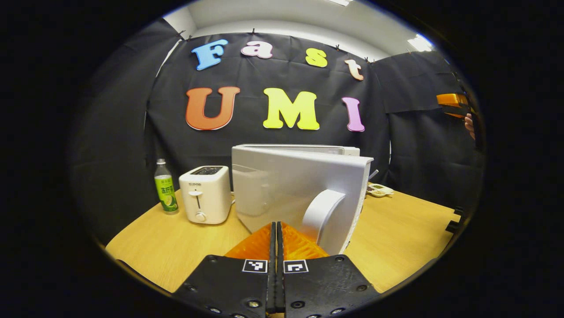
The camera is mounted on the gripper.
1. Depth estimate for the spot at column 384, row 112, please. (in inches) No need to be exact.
about 38 in
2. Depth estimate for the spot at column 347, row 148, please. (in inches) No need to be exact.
about 17 in
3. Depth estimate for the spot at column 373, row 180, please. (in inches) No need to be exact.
about 38 in
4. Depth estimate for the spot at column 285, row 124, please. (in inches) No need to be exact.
about 31 in
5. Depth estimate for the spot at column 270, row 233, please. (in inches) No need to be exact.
about 5 in
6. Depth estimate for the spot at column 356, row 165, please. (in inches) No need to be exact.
about 5 in
